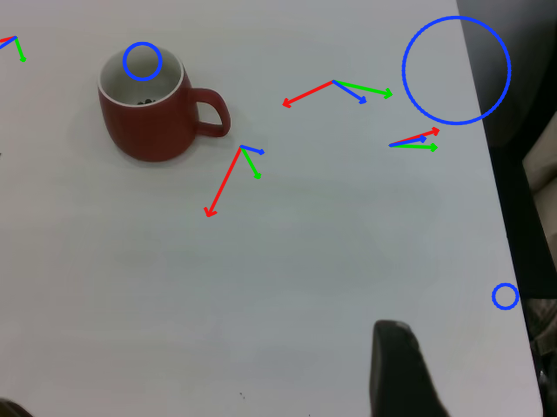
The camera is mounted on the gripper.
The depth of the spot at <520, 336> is 479 millimetres.
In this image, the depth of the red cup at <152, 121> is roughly 501 millimetres.
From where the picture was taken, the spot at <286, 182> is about 552 millimetres away.
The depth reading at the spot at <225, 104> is 542 millimetres.
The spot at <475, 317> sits 486 millimetres from the camera.
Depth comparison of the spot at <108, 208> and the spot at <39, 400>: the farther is the spot at <108, 208>.
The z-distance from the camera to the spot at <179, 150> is 554 millimetres.
